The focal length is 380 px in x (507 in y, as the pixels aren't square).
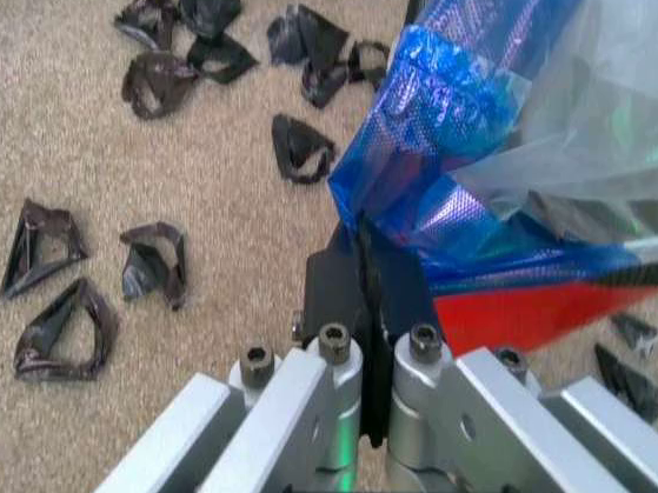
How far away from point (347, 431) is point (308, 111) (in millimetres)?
330

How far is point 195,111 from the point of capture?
14.40 inches

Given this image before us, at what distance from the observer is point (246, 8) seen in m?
0.42

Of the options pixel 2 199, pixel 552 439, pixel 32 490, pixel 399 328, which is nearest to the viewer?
pixel 552 439

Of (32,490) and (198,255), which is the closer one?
(32,490)

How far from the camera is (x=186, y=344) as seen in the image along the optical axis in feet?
0.97

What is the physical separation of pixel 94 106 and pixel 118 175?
2.56 inches

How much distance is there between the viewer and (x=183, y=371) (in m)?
0.29

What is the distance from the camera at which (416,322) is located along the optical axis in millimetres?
97

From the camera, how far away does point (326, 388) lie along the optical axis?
8.1cm

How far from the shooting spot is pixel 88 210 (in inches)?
12.42

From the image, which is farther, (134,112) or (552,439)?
(134,112)

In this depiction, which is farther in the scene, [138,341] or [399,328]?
[138,341]

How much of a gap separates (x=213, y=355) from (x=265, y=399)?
0.24m

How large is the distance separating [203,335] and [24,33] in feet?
0.97

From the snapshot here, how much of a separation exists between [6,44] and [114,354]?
0.26 meters

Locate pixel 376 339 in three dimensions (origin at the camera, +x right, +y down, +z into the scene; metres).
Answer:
(0.012, 0.018, 0.099)

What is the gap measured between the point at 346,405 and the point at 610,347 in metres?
0.37

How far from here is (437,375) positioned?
0.09 metres

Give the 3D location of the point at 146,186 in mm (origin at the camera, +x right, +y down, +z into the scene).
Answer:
(-160, -40, 331)

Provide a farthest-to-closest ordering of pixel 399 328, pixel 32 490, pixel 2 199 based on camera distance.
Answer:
pixel 2 199 > pixel 32 490 > pixel 399 328

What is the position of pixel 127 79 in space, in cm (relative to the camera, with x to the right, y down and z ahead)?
(-19.4, -12.1, 36.2)

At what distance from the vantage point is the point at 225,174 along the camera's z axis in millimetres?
349
